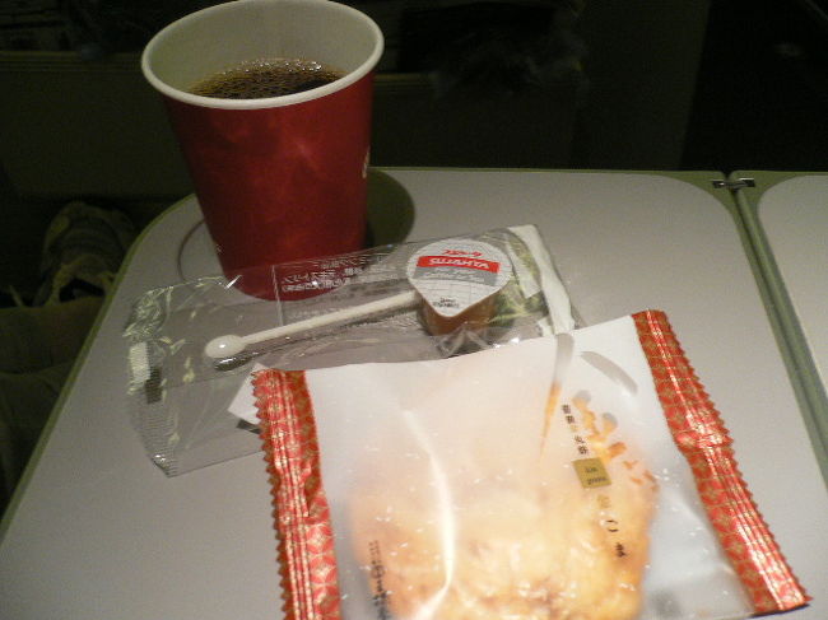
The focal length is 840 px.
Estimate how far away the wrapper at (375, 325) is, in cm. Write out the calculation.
Edge pixels: (128, 393), (555, 265)
Physical span ≈ 15.5 cm
Apparent span = √((555 - 128)² + (393 - 265)²) = 446 px
Distance = focal length × physical span / apparent span = 840 × 15.5 / 446 = 29.2 cm
